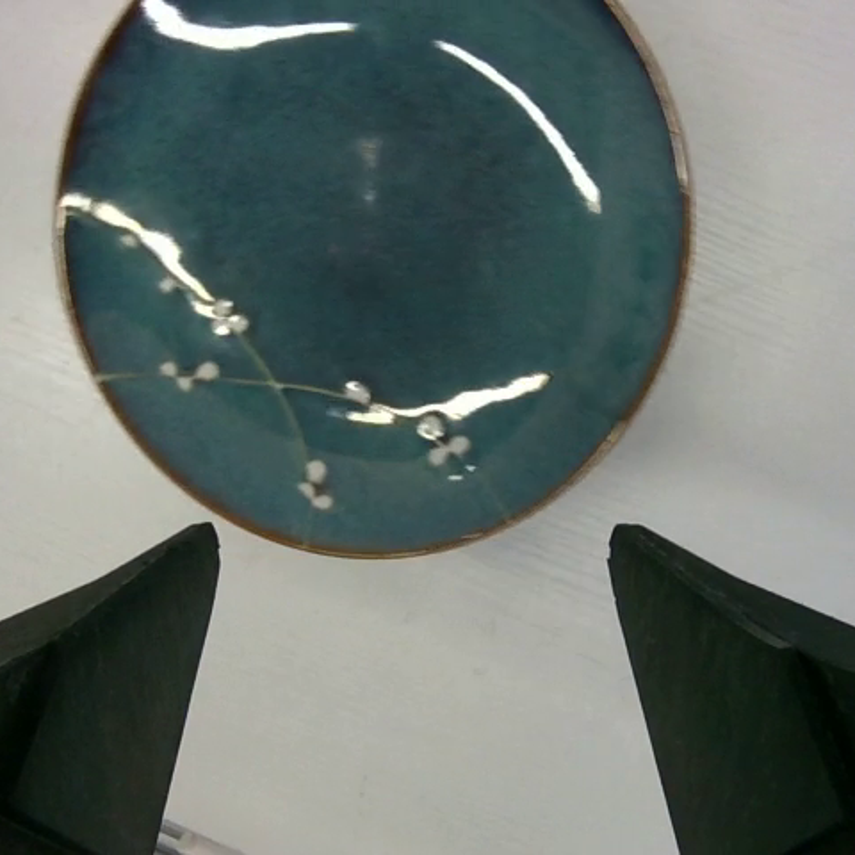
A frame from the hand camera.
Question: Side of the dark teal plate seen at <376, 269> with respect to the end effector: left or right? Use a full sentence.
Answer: Relative to my fingers, the dark teal plate seen at <376, 269> is on my left.

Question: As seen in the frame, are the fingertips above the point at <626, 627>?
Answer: Yes.

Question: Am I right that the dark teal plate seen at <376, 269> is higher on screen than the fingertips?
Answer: Yes.

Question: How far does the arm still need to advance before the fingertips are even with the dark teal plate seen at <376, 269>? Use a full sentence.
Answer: For the fingertips to be even with the dark teal plate seen at <376, 269>, the arm must advance 13.2 cm.

